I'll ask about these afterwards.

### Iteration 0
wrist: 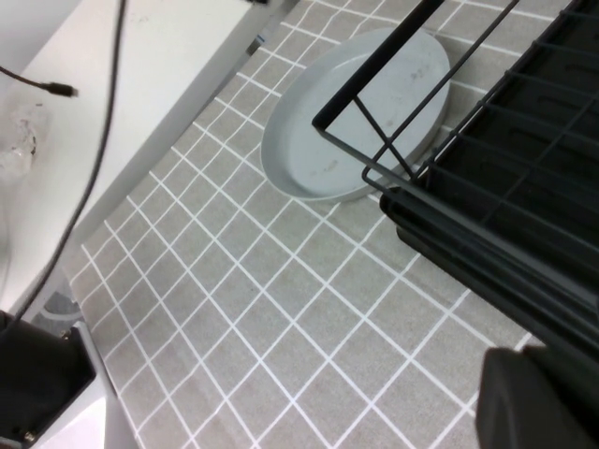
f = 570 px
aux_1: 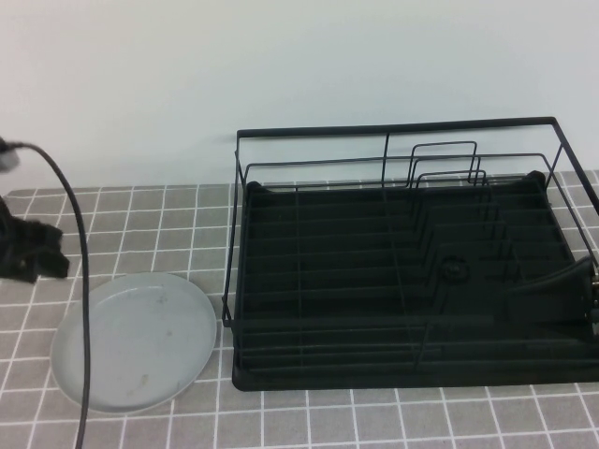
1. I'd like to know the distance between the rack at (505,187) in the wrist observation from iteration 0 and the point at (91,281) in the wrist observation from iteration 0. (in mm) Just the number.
450
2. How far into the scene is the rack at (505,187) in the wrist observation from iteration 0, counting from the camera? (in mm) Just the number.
375

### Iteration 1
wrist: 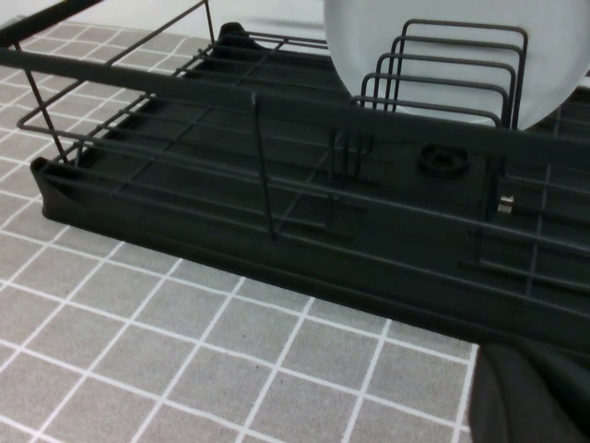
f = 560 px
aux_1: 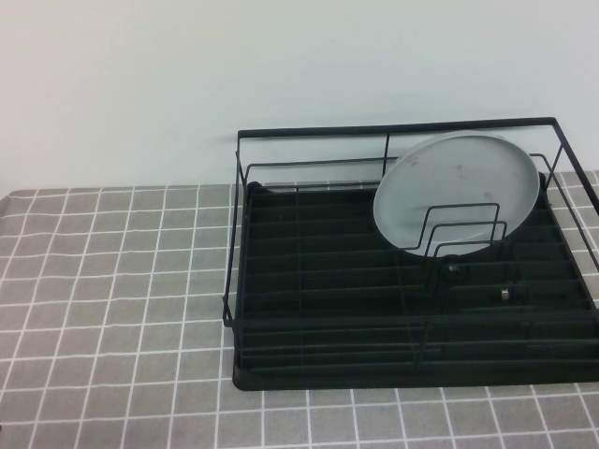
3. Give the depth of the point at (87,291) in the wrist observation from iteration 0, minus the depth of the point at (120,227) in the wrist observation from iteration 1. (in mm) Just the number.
296
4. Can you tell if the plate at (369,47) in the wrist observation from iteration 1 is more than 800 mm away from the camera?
No
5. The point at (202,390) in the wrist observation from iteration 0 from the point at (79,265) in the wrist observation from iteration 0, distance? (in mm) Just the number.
276
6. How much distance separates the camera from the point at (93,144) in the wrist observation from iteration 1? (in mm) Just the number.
377
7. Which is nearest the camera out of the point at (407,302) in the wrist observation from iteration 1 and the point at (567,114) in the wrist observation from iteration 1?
point at (407,302) in the wrist observation from iteration 1
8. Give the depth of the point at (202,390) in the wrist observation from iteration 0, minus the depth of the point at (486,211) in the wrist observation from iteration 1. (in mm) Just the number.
160
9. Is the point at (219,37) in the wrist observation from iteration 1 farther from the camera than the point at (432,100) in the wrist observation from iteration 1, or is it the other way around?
point at (219,37) in the wrist observation from iteration 1
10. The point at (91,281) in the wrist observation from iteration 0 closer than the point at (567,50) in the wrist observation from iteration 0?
No
